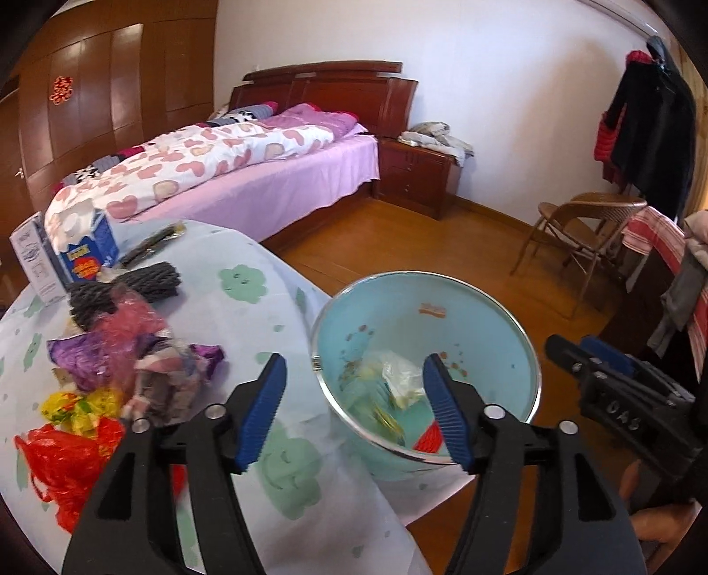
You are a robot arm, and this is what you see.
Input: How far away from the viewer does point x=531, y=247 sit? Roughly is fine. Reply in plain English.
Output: I'd estimate 1.7 meters.
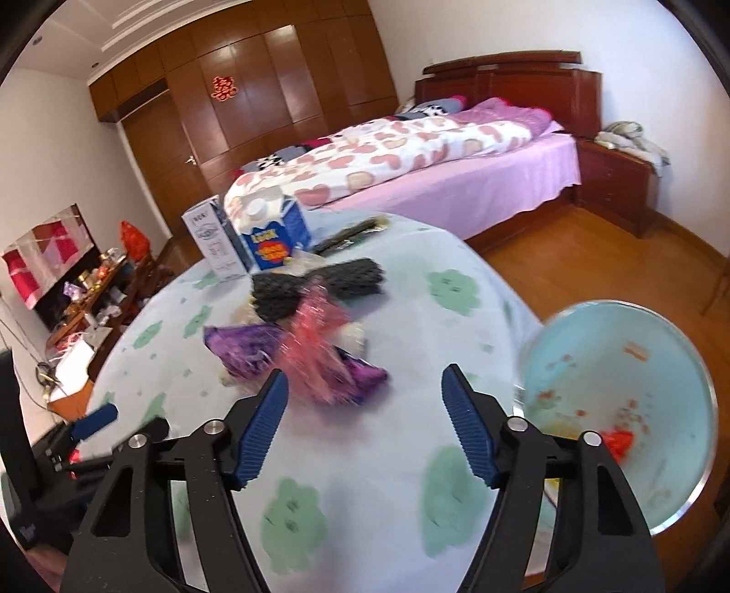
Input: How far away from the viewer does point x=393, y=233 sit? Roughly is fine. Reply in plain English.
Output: I'd estimate 0.3 meters.
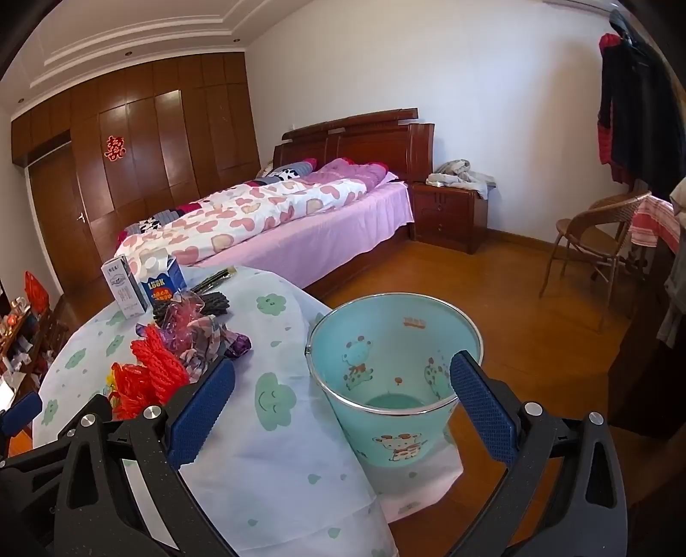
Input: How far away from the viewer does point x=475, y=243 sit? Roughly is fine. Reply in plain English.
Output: I'd estimate 1.8 meters.
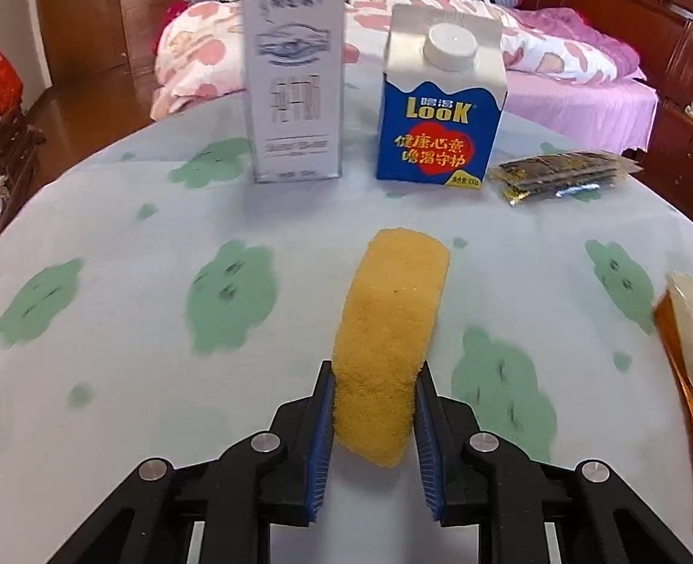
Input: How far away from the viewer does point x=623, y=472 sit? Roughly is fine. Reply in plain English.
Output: I'd estimate 0.1 meters.
